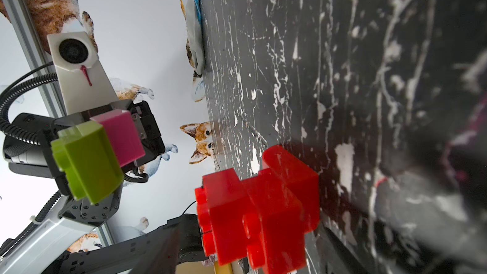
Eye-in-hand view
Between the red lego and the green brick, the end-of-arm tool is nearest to the red lego.
